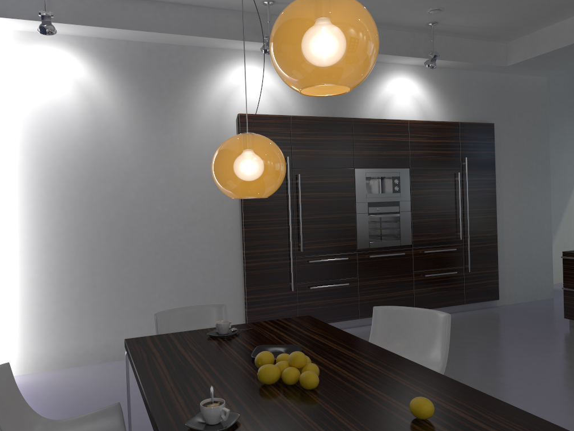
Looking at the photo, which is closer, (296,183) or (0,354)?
(0,354)

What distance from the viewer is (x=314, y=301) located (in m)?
5.77

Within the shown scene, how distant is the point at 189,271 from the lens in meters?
5.28

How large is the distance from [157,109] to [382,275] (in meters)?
3.23

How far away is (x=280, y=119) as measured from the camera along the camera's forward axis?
5.61 meters

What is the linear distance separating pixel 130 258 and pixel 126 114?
1439 millimetres

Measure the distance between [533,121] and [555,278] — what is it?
9.74ft

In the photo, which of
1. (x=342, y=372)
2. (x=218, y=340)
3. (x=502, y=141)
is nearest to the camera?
(x=342, y=372)

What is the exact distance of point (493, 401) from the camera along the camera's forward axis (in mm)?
1735

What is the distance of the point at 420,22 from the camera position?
5.68 meters

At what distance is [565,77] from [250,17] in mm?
6126

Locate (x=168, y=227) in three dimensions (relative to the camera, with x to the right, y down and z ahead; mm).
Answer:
(-1231, 126, 5199)

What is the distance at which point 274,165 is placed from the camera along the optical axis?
2285mm

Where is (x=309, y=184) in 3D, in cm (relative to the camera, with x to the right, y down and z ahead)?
(25, -35, 575)

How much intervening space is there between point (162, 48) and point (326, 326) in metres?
3.60

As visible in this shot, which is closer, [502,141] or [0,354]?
[0,354]

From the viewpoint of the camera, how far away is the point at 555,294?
7582 millimetres

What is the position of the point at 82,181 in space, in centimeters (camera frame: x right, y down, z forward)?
(-199, -33, 488)

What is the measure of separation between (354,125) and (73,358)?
3.93 meters

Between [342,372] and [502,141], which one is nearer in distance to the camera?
[342,372]

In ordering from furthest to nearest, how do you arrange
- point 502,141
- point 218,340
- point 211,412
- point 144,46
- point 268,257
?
point 502,141
point 268,257
point 144,46
point 218,340
point 211,412

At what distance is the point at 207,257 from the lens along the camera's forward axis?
17.6ft

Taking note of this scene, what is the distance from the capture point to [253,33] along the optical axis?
17.2 feet
